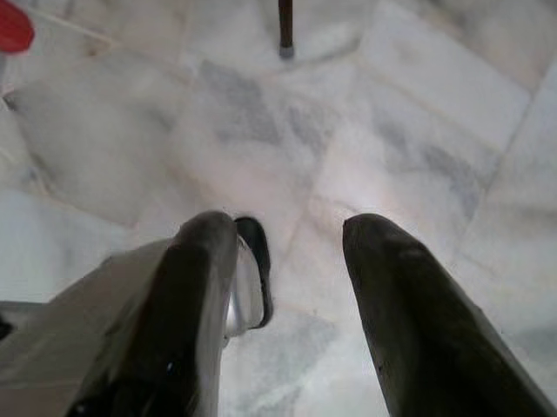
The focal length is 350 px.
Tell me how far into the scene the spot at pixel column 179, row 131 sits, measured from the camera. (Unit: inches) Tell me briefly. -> The depth is 24.3 inches.
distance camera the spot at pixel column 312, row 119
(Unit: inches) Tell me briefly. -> 24.0 inches, roughly.
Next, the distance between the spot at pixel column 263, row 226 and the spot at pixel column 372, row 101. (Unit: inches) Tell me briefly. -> That's roughly 11.4 inches.
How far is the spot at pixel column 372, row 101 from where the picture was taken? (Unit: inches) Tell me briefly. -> Looks like 23.8 inches.
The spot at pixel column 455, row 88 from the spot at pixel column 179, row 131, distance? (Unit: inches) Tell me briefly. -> Just about 19.1 inches.
